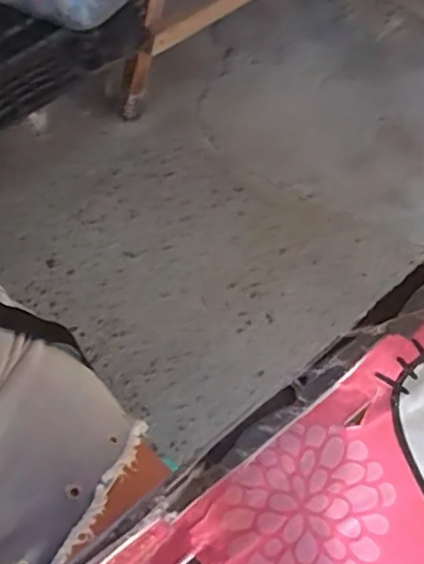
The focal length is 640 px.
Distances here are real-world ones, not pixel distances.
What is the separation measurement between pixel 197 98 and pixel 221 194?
33.0 centimetres

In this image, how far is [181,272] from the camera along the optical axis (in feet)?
4.486

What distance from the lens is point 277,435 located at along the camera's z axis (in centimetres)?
26.6

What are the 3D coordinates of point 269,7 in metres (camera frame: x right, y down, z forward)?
(0.162, -0.773, 1.795)

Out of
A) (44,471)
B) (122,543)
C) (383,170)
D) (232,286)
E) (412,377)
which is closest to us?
(122,543)

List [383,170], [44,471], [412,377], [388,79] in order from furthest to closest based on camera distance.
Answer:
[388,79], [383,170], [44,471], [412,377]

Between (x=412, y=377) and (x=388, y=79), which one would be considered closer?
(x=412, y=377)

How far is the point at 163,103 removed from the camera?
161.3cm

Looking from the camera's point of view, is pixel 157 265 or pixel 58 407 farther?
pixel 157 265

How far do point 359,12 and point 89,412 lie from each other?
165.2cm

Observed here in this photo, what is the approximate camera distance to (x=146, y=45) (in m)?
1.432

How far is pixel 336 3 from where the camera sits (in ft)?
5.953

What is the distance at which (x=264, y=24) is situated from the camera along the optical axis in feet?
5.849

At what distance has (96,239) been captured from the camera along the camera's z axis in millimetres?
1425

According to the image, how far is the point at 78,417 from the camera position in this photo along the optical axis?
44.5 centimetres

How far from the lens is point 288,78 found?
5.241 ft

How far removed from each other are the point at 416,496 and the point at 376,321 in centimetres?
7.7

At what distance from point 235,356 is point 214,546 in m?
1.003

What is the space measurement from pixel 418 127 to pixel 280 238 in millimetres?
446

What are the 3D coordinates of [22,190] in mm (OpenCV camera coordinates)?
(-448, -217, 1520)

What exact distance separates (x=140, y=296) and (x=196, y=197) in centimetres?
26.2

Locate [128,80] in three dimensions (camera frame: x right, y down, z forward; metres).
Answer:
(-0.198, -0.482, 1.527)

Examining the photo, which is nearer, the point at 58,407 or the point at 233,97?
the point at 58,407
